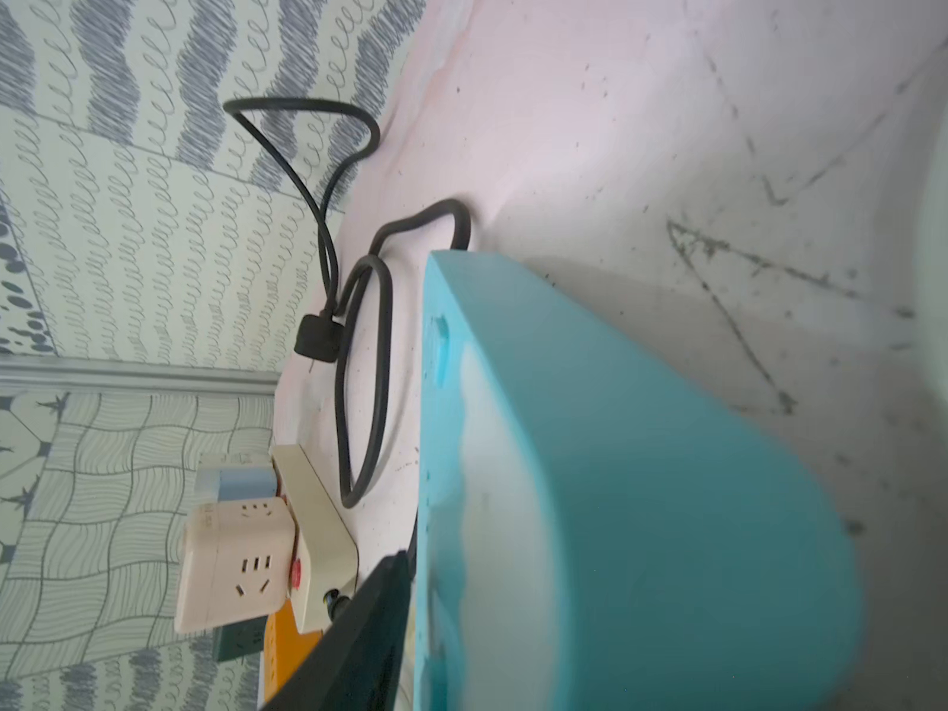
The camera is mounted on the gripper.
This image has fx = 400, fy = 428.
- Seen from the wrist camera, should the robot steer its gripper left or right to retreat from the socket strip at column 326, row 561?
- right
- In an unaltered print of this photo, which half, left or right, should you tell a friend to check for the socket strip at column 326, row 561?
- left
